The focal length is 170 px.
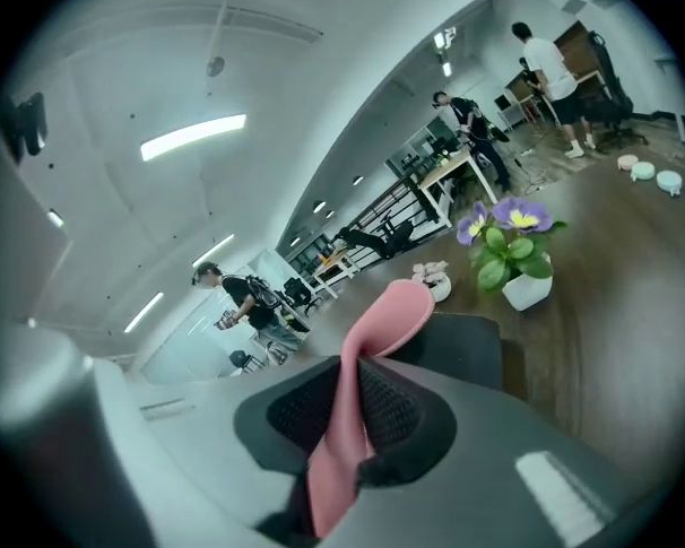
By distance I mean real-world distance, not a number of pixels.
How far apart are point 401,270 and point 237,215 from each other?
5461mm

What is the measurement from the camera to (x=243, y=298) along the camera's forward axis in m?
1.41

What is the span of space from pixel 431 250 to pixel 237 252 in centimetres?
569.4

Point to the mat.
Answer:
(366, 346)

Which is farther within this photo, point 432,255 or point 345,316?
point 345,316

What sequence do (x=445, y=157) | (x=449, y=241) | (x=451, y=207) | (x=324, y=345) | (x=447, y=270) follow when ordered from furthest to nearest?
1. (x=451, y=207)
2. (x=445, y=157)
3. (x=324, y=345)
4. (x=449, y=241)
5. (x=447, y=270)

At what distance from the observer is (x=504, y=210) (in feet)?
0.43

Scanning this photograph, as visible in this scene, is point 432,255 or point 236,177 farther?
point 236,177

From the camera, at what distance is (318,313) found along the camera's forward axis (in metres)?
3.84

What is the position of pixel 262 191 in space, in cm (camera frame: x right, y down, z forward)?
(-201.0, -205.2, 380.3)

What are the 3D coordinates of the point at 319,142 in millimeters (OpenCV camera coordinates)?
(-399, -2133, 2348)

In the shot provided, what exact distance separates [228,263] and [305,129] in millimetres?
4285

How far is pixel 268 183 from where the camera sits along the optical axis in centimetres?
352.1

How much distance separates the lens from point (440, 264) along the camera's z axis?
0.29 meters

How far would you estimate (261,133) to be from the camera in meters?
2.58

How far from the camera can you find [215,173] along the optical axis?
8.651 ft

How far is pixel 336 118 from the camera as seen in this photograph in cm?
193.9

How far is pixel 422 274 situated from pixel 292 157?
3.49 meters
